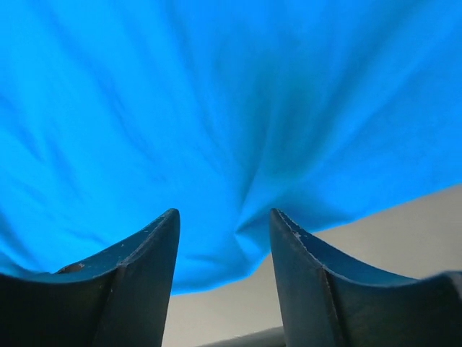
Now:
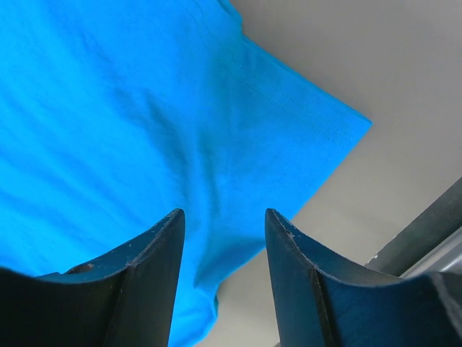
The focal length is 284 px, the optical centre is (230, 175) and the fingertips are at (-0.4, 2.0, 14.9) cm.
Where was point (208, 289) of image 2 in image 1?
[256, 238]
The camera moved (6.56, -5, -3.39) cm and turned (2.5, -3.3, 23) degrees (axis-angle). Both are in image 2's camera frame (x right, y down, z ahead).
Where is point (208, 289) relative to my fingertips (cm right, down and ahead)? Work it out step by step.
Same point in image 1: (256, 238)
Lens distortion: small
Corrected for the turn = (256, 238) rotated by (-2.5, 3.3, -23) degrees = (298, 233)
Shift in x = 298 - 208 = 90 px
Pixels from centre = 298 - 230 = 68 px
Depth = (focal length * move right - pixels from centre * move ahead) / shift = (284 * 6.56 - 68 * (-3.39)) / 90 = (1863.04 - (-230.52)) / 90 = 2093.56 / 90 = 23.3 cm
Right of the camera = (x - centre x) * depth / focal length = (208 - 230) * 23.3 / 284 = -1.8 cm
Down from the camera = (y - centre y) * depth / focal length = (289 - 175) * 23.3 / 284 = 9.4 cm
Offset = (right, down, depth) - fingertips = (-1.8, 9.4, 23.3) - (-0.4, 2.0, 14.9) = (-1.4, 7.4, 8.4) cm
Would closing now pinch that exact spot? no
